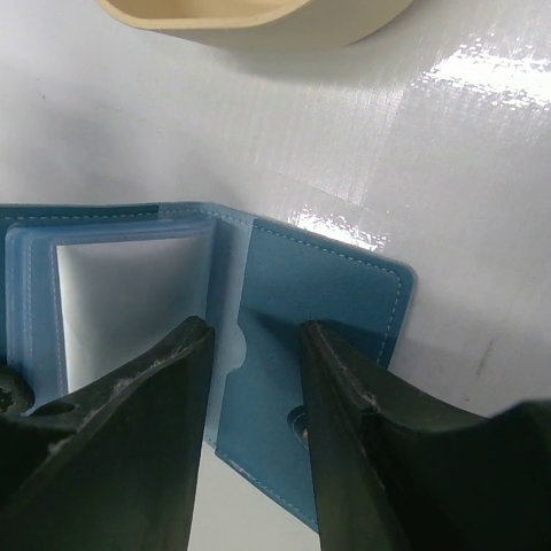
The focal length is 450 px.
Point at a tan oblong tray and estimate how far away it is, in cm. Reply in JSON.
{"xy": [274, 25], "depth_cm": 9.7}
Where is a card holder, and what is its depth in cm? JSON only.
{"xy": [278, 276], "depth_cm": 15.8}
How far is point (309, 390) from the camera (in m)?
0.128
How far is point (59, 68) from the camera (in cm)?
19.6
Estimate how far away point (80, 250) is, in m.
0.129
